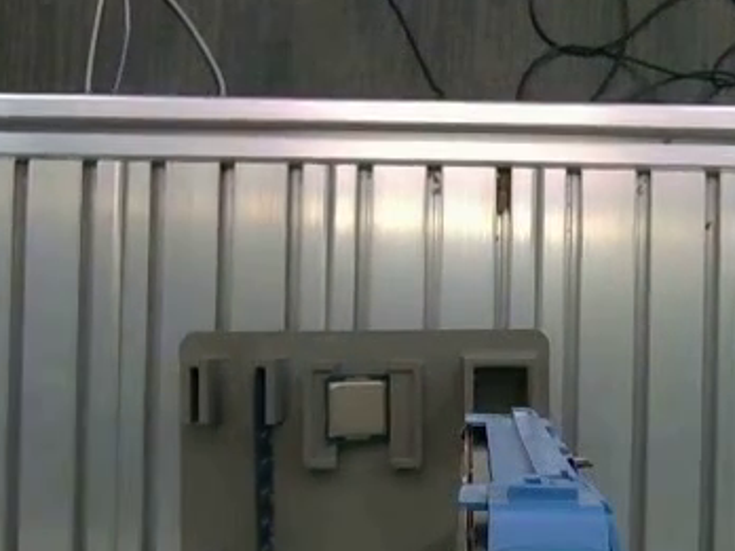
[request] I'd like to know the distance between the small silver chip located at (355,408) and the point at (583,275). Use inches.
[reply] ~5.9 inches.
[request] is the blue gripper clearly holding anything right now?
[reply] i can't see anything clearly held in it, though part of it is cut off by the edge of the photo.
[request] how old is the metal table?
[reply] i can't tell its age from a photo.
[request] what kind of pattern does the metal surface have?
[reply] it has long parallel grooves running up and down the photo.
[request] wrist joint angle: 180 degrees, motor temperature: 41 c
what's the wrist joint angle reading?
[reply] the wrist joint angle reads 180 degrees.
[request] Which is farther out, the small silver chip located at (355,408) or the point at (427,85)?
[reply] The point at (427,85).
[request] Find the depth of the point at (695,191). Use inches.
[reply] ~18.3 inches.
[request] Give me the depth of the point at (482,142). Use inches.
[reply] ~19.0 inches.
